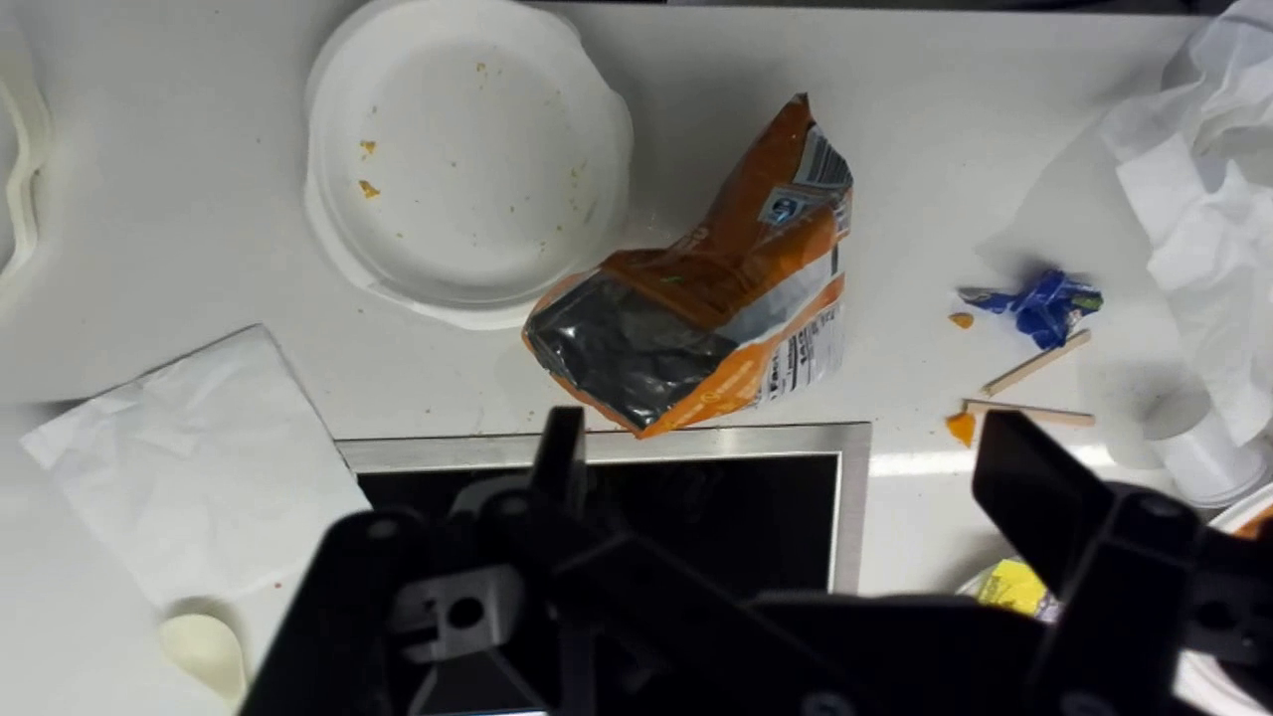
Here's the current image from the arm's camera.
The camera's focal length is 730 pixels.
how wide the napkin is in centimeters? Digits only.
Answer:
12.8
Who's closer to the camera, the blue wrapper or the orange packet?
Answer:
orange packet
